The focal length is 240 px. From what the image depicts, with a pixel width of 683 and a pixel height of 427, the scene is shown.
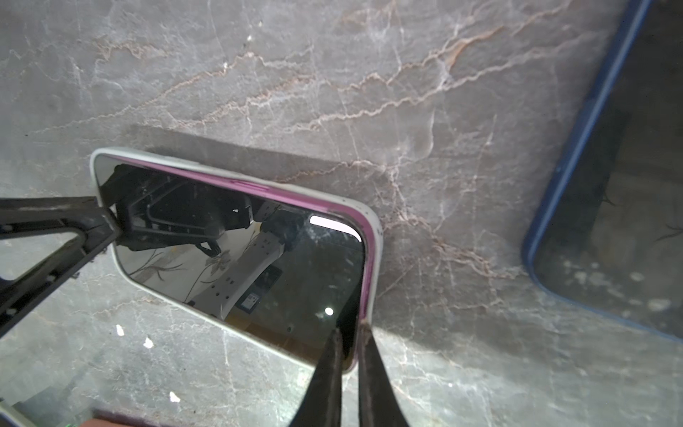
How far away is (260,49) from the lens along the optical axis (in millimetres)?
96

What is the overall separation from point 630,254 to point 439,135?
6.0 centimetres

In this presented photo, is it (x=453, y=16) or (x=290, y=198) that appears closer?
(x=453, y=16)

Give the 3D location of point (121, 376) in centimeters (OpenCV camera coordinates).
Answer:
(-17.8, 12.5, 18.8)

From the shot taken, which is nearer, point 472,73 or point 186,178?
point 472,73

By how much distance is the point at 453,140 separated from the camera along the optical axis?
8.1 centimetres

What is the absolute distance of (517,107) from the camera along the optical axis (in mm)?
73

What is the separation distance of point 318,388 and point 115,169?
0.446 feet

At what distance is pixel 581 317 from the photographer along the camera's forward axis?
7.9 cm

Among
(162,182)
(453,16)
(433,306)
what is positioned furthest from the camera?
(162,182)

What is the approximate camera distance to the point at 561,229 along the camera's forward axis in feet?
0.23

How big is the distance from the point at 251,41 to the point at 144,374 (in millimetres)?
223

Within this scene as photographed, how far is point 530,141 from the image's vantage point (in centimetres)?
7.4

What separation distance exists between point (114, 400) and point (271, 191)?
0.25m

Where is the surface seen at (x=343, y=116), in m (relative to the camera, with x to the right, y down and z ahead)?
(-0.003, -0.031, 0.091)

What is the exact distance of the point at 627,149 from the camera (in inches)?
2.41

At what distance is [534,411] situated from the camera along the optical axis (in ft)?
0.29

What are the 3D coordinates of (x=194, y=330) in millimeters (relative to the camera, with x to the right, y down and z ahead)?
(-95, 71, 146)

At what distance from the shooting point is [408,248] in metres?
0.09

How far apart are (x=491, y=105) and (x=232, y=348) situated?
0.17 meters

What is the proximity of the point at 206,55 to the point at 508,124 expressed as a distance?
0.12 m

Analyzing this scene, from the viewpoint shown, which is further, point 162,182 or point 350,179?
point 162,182

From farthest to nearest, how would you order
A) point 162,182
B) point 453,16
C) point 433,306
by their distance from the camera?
1. point 162,182
2. point 433,306
3. point 453,16
